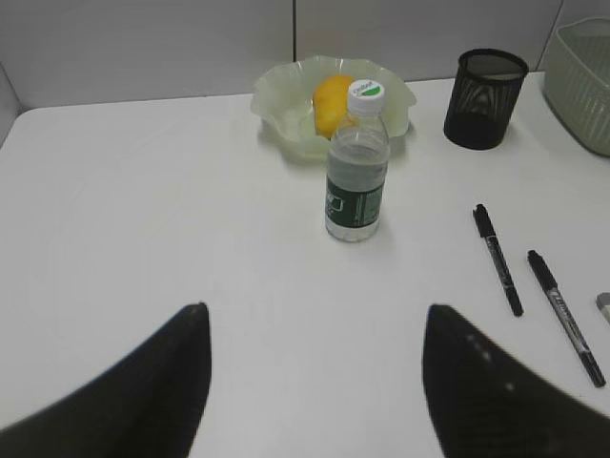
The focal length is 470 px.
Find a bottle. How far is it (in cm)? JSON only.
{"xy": [358, 155], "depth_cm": 42.3}
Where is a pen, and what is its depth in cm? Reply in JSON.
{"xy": [547, 281], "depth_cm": 45.8}
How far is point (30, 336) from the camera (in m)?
0.423
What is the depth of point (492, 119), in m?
0.592
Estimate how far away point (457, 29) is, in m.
0.698
